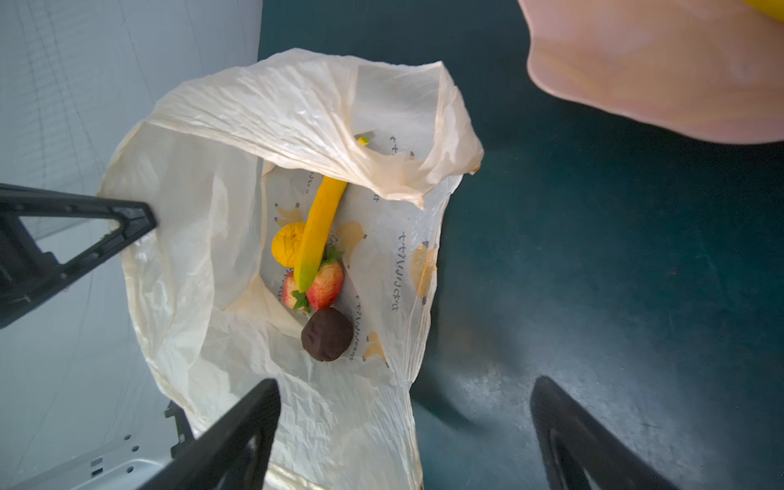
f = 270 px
Ranking the banana and the mouth lifted by depth, the farther comes out as the banana.
The real width of the dark brown ball is roughly 5.9 centimetres.
The straight-line distance between the mouth lifted at (297,119) and the orange round fruit at (286,246) is 27.0 centimetres.
